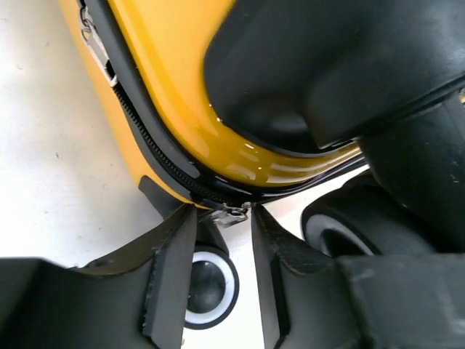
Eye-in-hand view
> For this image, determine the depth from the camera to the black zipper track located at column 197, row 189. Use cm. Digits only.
13
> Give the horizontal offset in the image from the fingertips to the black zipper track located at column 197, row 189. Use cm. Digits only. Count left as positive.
1
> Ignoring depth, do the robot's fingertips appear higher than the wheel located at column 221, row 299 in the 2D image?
yes
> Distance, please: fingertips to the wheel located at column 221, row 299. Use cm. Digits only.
10
